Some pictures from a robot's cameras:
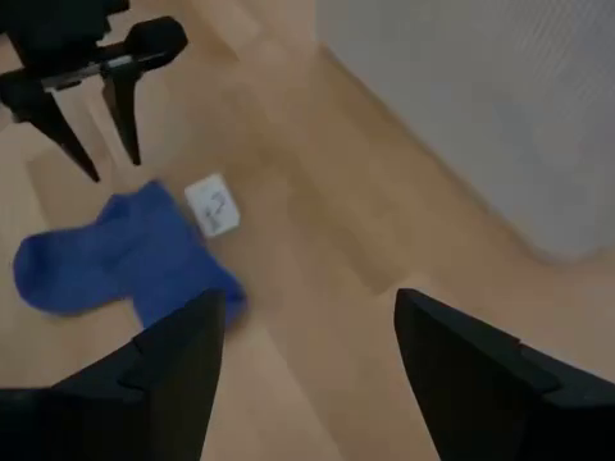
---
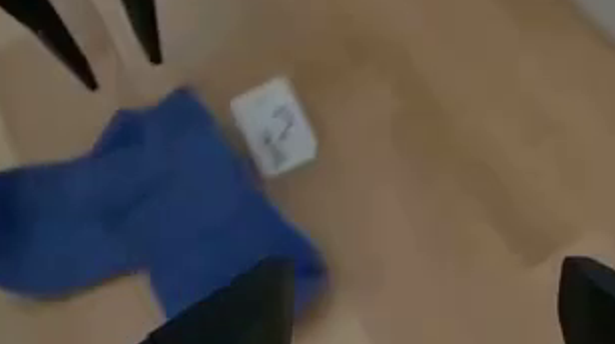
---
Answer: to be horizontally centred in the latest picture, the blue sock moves right.
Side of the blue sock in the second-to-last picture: left.
